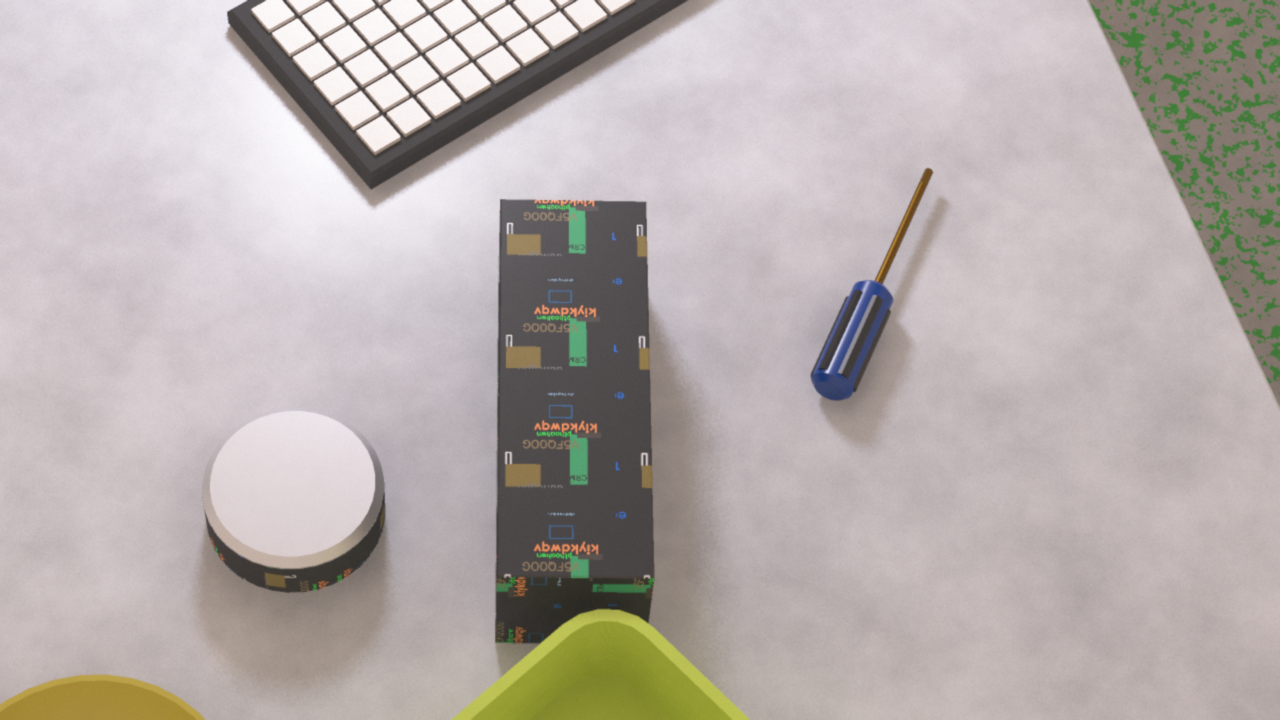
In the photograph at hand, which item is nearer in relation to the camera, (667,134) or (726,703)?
(726,703)

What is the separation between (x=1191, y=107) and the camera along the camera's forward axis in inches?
105.92

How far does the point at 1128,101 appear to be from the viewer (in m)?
1.534

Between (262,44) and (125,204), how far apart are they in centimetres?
11.3

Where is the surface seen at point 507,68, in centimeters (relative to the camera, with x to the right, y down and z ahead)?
(-6.9, -15.1, 150.2)

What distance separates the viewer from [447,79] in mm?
1498

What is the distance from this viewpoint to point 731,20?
1546 millimetres

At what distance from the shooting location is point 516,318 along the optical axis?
1.362m

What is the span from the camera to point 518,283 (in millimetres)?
1372

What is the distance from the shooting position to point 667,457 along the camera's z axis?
1.411 m

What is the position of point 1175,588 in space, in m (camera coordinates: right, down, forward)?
(0.257, 0.110, 1.390)

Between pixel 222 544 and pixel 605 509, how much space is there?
18.2cm

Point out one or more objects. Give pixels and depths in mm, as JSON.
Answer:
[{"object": "box", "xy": [572, 415], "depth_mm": 1337}]

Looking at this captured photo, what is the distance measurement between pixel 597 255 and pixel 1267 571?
357mm

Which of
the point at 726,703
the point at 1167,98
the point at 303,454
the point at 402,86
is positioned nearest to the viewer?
the point at 726,703

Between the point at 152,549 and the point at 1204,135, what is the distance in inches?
60.43

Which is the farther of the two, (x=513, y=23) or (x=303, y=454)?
(x=513, y=23)

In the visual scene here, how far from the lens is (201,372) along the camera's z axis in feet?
4.660
